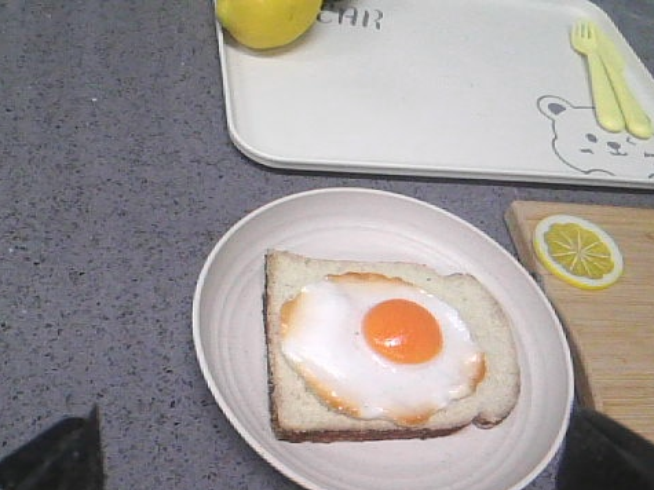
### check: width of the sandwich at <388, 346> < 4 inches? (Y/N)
N

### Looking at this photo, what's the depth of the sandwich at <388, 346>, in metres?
About 0.34 metres.

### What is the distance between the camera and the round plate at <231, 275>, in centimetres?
Looks like 36 centimetres.

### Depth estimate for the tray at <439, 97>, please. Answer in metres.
About 0.52 metres from the camera.

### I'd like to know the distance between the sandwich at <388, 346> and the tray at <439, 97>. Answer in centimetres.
Somewhere around 27 centimetres.

